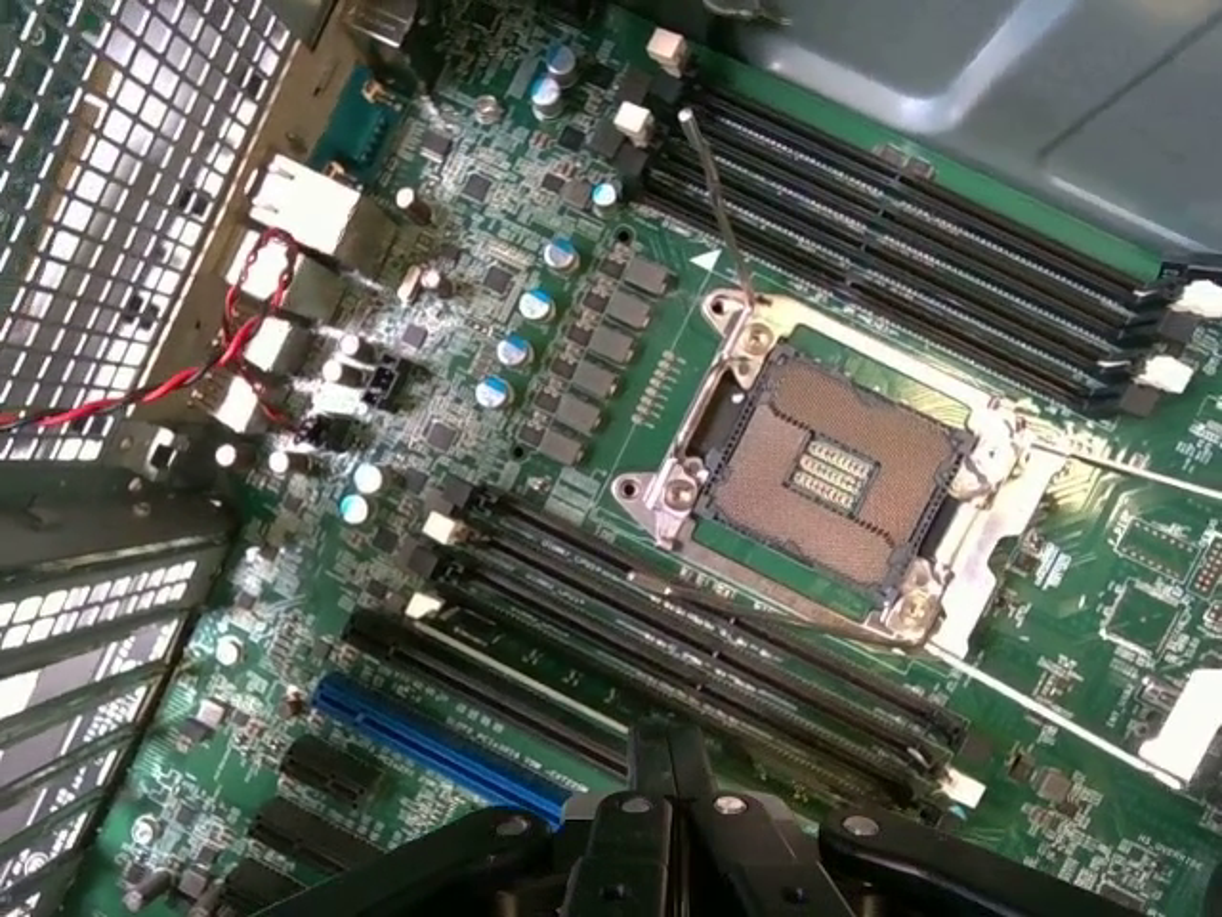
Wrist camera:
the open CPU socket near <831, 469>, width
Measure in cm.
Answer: 8.6cm
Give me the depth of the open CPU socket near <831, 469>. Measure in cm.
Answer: 20.5cm
